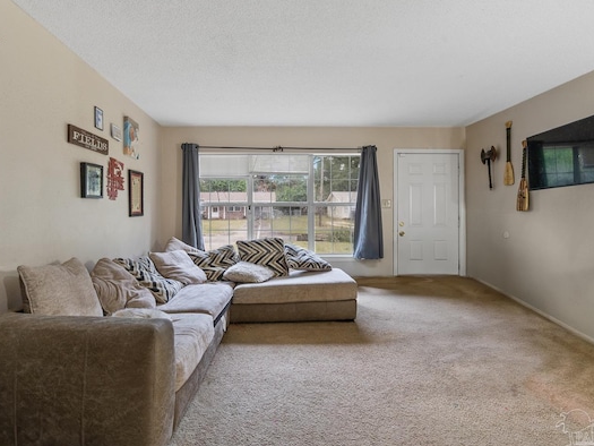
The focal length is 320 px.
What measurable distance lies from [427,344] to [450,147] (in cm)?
328

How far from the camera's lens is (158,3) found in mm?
1808

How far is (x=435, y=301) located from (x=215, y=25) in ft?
11.7

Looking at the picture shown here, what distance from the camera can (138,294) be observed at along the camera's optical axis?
238 centimetres

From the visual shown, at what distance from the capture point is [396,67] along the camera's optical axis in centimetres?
274

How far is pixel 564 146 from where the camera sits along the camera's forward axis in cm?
309

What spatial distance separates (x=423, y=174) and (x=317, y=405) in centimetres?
395

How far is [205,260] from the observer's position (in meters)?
3.75

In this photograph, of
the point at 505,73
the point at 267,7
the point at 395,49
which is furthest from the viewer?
the point at 505,73

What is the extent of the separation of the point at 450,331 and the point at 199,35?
319cm

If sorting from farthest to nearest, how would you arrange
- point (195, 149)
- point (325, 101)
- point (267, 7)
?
point (195, 149) → point (325, 101) → point (267, 7)

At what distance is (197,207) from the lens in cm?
449

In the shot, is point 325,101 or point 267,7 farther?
point 325,101

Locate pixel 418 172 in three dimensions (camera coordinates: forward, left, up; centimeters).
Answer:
(495, -179, 76)

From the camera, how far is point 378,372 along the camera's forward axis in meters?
2.30

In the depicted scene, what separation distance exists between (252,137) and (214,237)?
1.58 m

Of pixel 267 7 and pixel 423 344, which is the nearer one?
pixel 267 7

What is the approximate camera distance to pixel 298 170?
4873mm

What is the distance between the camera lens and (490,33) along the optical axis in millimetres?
2247

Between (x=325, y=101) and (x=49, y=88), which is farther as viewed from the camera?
(x=325, y=101)

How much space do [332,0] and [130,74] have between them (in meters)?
1.90

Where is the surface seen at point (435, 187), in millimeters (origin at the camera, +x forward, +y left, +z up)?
(4970, -2044, 537)

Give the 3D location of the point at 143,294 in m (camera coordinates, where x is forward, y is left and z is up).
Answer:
(2.41, 1.18, -0.55)
